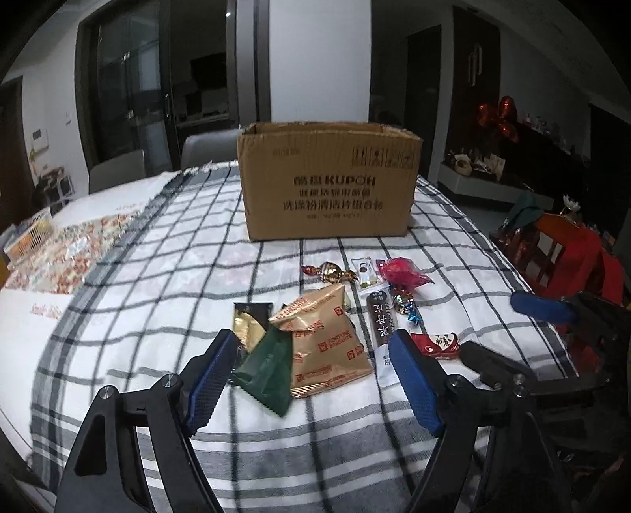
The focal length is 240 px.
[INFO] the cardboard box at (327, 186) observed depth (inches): 11.5
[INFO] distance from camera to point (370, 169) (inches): 11.0
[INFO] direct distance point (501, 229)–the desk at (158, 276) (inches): 29.1
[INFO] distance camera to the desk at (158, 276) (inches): 11.3
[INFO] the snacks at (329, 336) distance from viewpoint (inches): 6.8
